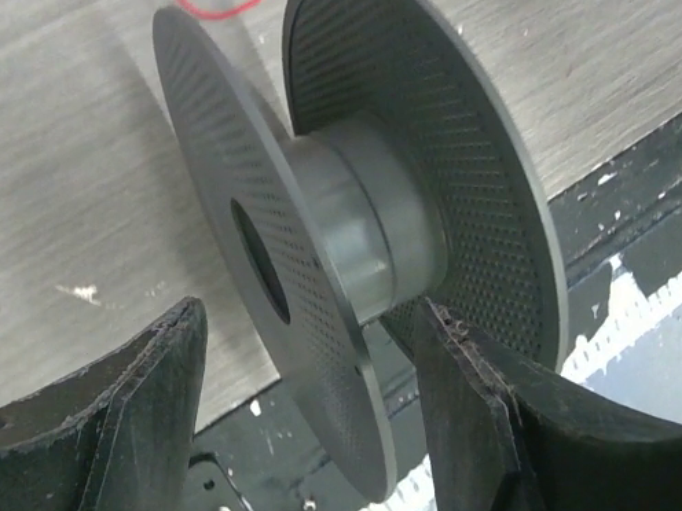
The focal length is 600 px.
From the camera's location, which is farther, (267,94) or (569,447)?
(267,94)

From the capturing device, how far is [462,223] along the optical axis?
0.654 ft

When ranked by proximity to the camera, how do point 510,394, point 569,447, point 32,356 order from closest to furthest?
point 569,447 → point 510,394 → point 32,356

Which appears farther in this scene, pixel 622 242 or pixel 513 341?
pixel 622 242

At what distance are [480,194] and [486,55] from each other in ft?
0.739

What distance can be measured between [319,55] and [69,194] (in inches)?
6.11

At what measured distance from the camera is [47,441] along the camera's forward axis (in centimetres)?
6.1

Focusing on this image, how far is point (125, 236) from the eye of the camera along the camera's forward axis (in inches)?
12.26

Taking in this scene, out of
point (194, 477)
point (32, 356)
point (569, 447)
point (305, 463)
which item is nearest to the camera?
point (569, 447)

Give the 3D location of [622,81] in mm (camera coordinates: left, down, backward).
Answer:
(-198, -123, -416)

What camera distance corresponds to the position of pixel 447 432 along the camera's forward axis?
11.2cm

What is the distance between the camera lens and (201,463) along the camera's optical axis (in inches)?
13.14

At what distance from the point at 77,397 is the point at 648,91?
1.477ft

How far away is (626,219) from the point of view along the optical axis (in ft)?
1.412

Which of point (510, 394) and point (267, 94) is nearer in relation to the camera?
point (510, 394)

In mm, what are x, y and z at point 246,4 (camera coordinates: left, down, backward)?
(52, -138, -319)

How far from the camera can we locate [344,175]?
0.208 meters

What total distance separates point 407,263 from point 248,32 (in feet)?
0.601

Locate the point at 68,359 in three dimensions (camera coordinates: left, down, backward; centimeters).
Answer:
(14.3, 5.4, -30.8)

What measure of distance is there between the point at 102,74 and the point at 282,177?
20.5 cm

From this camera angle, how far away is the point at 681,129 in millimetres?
440

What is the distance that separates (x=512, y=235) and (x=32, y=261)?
239mm

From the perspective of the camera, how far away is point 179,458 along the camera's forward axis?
0.381 feet
